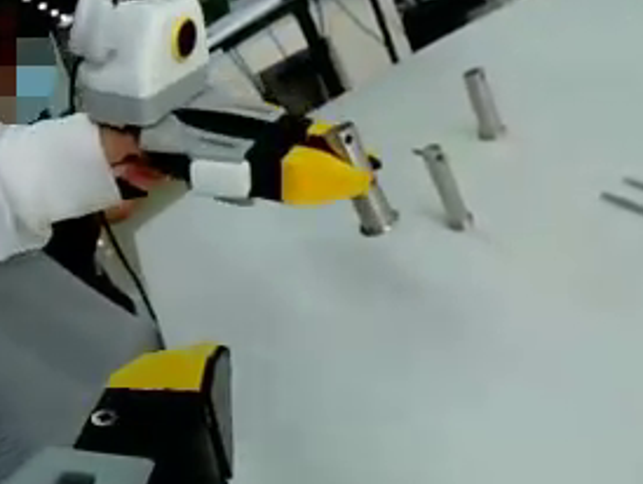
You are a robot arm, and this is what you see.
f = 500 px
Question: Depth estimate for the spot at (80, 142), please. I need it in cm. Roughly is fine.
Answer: roughly 28cm

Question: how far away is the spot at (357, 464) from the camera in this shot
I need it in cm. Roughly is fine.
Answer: roughly 23cm

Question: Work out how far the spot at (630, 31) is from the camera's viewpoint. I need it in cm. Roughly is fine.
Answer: roughly 49cm

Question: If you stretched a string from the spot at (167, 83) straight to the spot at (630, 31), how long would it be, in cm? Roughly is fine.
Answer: roughly 55cm

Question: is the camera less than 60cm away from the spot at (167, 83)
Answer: yes

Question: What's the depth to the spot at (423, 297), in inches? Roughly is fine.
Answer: roughly 12in

